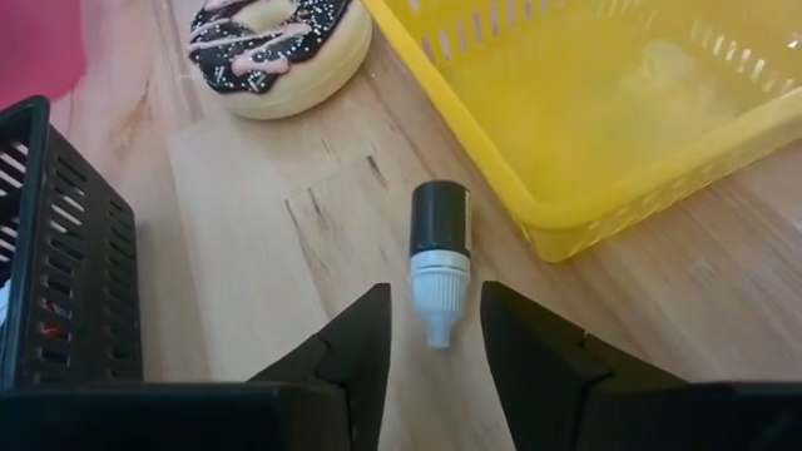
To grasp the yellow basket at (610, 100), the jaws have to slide right.
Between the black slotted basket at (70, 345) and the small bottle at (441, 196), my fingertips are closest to the small bottle.
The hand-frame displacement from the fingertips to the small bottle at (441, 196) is 0.001 meters to the right, 0.023 meters up and 0.023 meters forward.
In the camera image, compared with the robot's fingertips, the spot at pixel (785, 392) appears lower.
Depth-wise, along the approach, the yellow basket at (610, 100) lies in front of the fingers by 0.053 meters.
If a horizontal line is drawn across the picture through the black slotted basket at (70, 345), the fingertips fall above it.
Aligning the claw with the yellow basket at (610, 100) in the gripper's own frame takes 0.063 meters to the right and 0.049 meters up.
